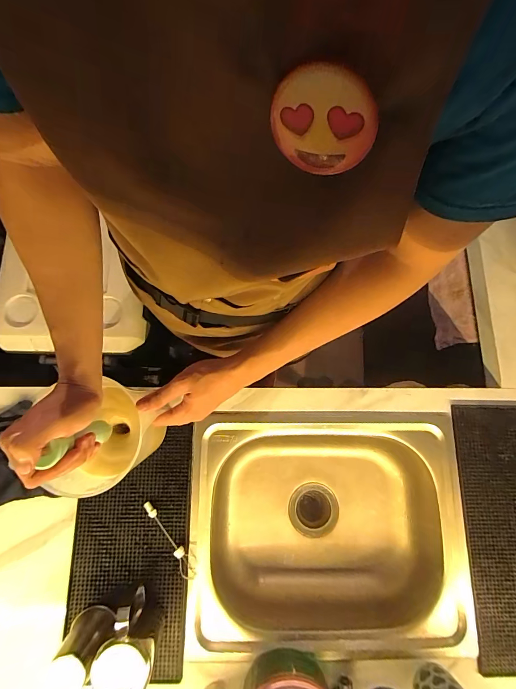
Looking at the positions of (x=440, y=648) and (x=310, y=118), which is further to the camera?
(x=440, y=648)

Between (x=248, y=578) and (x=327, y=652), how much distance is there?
0.579ft

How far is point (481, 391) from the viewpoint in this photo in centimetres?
64.7

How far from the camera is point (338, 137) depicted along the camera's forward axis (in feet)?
0.567

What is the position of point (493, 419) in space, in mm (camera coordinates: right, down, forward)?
(453, 145, 626)

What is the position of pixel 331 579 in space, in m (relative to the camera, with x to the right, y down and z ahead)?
(0.147, 0.471, 0.652)

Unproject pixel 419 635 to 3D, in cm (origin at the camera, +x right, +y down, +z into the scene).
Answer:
(27.3, 49.0, 54.7)

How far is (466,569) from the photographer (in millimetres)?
559

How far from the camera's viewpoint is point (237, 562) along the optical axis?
2.113ft

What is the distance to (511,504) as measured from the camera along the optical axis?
59.2cm

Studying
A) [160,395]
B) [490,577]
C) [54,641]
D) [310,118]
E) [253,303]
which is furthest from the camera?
[490,577]

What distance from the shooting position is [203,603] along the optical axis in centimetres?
54.5

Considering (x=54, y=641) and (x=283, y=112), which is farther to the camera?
(x=54, y=641)

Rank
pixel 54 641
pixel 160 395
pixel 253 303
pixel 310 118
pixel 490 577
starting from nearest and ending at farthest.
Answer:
pixel 310 118
pixel 253 303
pixel 160 395
pixel 54 641
pixel 490 577

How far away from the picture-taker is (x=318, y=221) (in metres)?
0.224

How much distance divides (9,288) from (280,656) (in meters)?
0.856

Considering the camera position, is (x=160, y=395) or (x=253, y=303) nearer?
(x=253, y=303)

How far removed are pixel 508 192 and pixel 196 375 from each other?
34.5 centimetres

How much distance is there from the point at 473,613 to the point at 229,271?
685 mm

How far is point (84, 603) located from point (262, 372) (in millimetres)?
507

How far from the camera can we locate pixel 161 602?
0.540 m

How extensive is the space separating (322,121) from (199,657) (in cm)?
73.2

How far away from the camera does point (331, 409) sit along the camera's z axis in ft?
2.091
